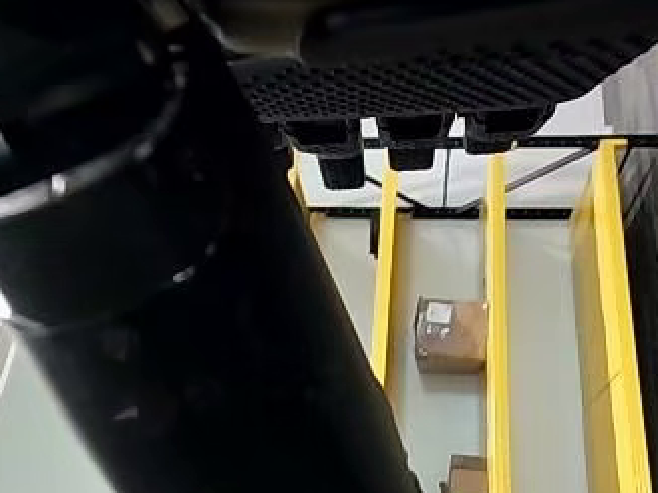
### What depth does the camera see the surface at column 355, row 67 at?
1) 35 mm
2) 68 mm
2) 68 mm

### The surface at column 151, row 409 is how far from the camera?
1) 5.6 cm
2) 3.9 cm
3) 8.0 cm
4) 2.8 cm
1) 5.6 cm

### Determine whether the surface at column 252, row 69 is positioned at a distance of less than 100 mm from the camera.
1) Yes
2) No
1) Yes

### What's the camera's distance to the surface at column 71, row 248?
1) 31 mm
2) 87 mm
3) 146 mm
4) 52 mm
4) 52 mm

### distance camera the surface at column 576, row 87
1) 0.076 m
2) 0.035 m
1) 0.076 m

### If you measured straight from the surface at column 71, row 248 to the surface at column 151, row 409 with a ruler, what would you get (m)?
0.016 m.

